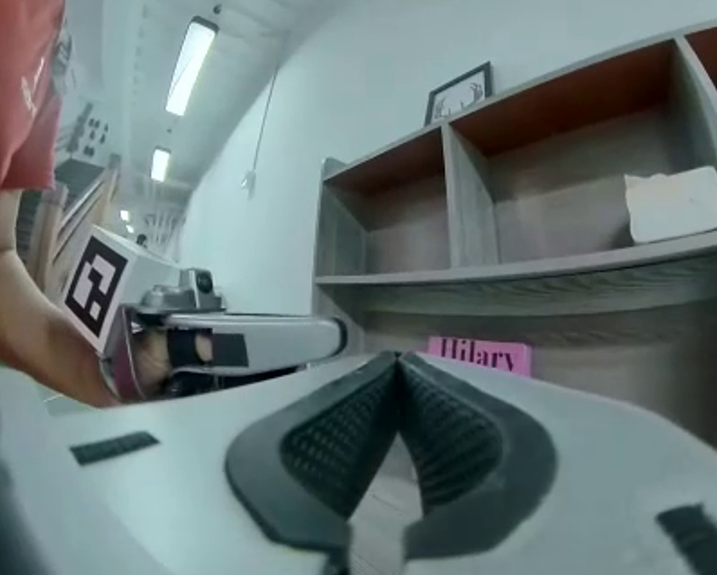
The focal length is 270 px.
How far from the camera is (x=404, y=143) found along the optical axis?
0.378 metres

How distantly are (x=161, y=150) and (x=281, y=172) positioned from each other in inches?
114.60

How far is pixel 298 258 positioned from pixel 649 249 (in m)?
0.890

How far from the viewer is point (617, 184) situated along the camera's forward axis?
24.9 cm

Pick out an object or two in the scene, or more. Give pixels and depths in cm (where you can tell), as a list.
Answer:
- white packet (678, 204)
- pink book (480, 355): 38.4 cm

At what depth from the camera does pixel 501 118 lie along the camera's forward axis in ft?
0.932

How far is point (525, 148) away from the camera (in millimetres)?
343

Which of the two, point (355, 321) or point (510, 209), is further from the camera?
point (355, 321)

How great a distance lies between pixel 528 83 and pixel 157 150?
155.20 inches

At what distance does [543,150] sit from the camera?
32.1cm

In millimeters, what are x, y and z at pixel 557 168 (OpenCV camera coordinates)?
(295, -164, 310)

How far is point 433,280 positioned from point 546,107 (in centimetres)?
27.6

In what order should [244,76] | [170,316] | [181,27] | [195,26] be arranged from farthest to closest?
1. [244,76]
2. [181,27]
3. [195,26]
4. [170,316]

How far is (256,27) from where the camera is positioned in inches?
57.52

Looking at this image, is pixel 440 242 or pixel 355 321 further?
pixel 355 321

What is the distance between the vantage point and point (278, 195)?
1102 mm

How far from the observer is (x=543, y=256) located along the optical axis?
33.9cm

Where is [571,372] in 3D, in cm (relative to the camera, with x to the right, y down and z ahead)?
(27.9, 13.0, 30.8)
